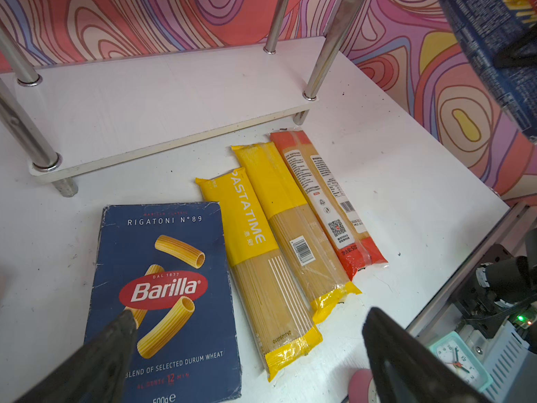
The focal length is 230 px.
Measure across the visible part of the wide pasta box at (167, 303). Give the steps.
Real span ≈ 13.9 cm
Opposite edges: (90, 306), (232, 301)
Span in the image = √((232 - 90)² + (306 - 301)²) = 142 px
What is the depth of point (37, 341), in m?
0.26
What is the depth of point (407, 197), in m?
0.49
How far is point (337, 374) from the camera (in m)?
0.30
